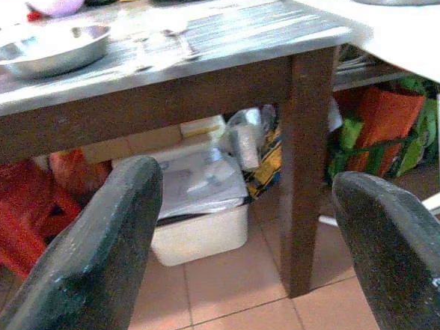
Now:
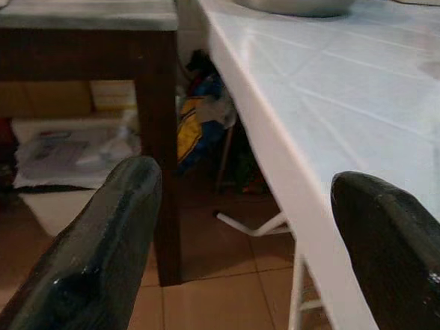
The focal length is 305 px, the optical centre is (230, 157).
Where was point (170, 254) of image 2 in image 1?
[303, 262]
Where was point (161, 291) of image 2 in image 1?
[292, 303]
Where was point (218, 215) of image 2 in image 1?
[320, 218]
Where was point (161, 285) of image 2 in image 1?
[290, 297]
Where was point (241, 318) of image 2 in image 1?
hidden
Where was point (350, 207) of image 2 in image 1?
on the gripper
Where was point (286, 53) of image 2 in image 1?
out of view
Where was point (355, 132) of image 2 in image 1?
out of view
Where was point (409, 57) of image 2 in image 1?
out of view
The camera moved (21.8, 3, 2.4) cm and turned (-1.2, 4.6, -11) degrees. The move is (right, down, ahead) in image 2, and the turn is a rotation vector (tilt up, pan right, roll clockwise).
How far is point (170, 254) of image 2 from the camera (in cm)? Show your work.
Same point in image 1: (303, 262)
Lens distortion: small
With the camera's turn undone = (303, 262) rotated by (1.2, -4.6, 11) degrees = (257, 263)
Disparity in x = 257 - 170 = 87 px
Pixels from centre = 257 - 230 = 27 px
Depth = (focal length * move right - pixels from centre * move ahead) / disparity = (305 * 21.8 - 27 * 2.4) / 87 = (6649 - 64.8) / 87 = 6584.2 / 87 = 75.7 cm
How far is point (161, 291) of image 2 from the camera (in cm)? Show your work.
Same point in image 1: (292, 303)
Lens distortion: small
With the camera's turn undone = (292, 303) rotated by (1.2, -4.6, 11) degrees = (239, 301)
Disparity in x = 239 - 161 = 78 px
Pixels from centre = 239 - 230 = 9 px
Depth = (focal length * move right - pixels from centre * move ahead) / disparity = (305 * 21.8 - 9 * 2.4) / 78 = (6649 - 21.6) / 78 = 6627.4 / 78 = 85.0 cm
